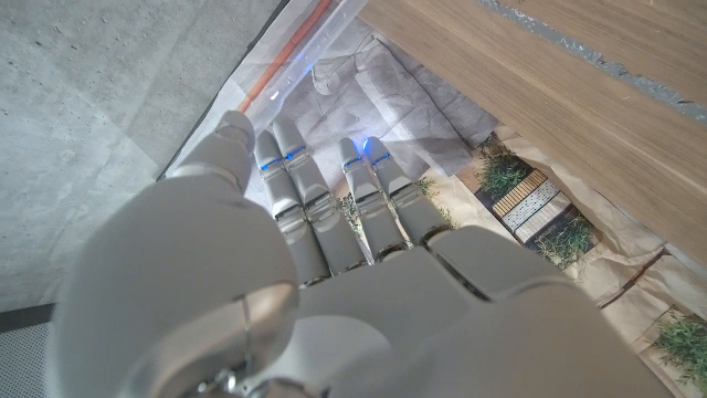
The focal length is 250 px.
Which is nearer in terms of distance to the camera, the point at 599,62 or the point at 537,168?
the point at 599,62

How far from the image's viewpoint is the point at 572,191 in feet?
1.619

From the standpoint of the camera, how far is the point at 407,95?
63.6 cm

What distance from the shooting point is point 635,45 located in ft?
0.810

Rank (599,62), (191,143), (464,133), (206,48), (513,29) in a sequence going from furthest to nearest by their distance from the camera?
(191,143) > (206,48) > (464,133) > (513,29) > (599,62)

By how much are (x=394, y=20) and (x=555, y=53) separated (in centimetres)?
35.6

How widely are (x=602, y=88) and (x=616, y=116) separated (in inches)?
1.76

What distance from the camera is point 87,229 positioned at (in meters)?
0.928

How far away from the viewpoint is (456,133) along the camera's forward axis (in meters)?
0.589

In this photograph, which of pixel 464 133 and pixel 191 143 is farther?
pixel 191 143

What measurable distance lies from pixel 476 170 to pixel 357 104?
0.343 metres

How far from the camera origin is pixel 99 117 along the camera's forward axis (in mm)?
727

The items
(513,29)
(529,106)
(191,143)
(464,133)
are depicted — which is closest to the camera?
(513,29)

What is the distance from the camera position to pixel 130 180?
91.3 centimetres

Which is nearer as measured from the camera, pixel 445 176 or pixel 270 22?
pixel 445 176

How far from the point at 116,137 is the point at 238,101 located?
0.389 metres

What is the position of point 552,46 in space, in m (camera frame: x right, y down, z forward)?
(0.261, -0.184, 0.315)

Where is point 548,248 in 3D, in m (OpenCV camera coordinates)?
(0.393, 0.079, 0.485)

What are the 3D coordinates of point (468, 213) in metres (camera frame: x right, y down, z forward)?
(0.261, 0.019, 0.534)

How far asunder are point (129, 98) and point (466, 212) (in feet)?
3.231

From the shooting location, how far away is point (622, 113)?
312 millimetres

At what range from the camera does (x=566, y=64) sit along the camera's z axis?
1.050 feet

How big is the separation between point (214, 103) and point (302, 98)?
1.213 feet
